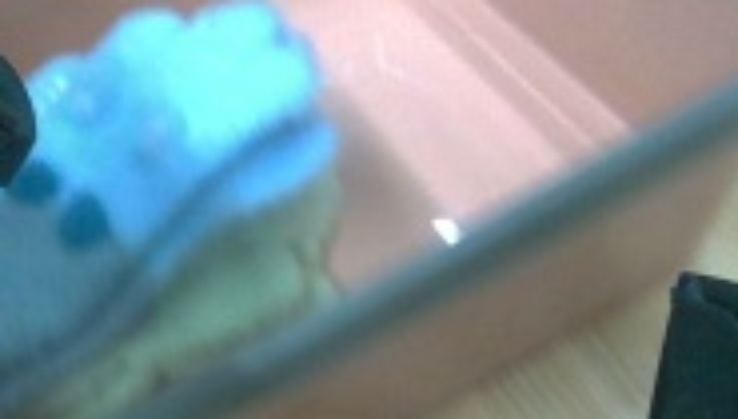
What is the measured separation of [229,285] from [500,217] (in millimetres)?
70

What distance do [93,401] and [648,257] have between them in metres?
0.142

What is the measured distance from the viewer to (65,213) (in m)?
0.188

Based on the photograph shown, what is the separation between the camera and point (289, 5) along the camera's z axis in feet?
1.075

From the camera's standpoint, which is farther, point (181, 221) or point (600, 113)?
point (600, 113)

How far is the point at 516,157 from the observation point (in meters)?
0.280

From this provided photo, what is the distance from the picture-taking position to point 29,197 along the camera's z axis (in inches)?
7.49

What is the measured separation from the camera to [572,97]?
292 millimetres

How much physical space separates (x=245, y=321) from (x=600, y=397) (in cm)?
9.7

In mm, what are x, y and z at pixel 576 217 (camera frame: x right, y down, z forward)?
(38, 2, 170)

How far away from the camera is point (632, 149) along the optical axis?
170 mm

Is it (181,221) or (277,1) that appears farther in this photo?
(277,1)

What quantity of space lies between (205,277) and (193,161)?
0.088 ft

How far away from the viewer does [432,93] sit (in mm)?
299

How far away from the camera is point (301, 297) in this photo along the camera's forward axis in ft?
0.696

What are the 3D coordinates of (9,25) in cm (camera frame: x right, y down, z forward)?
(-11.9, -6.1, 27.9)

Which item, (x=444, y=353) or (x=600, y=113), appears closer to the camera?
(x=444, y=353)

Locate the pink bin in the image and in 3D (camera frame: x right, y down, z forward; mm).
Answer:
(668, 145), at (54, -11, 171)
